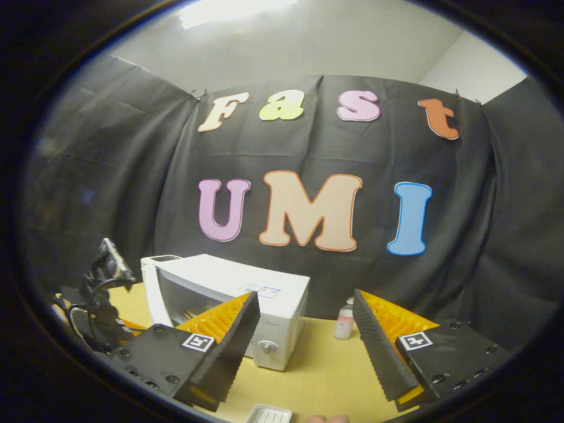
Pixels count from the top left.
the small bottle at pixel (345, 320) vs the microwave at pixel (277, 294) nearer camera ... The microwave.
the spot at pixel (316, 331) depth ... 54.3 cm.
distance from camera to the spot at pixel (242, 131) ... 80.4 cm.
